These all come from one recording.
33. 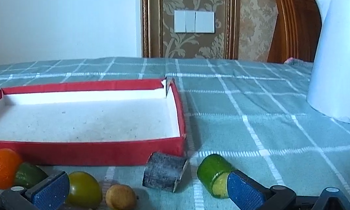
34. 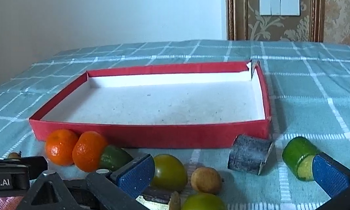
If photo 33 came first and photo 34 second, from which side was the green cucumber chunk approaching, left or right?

left

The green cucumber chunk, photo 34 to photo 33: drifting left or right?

left

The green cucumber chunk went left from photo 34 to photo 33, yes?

yes

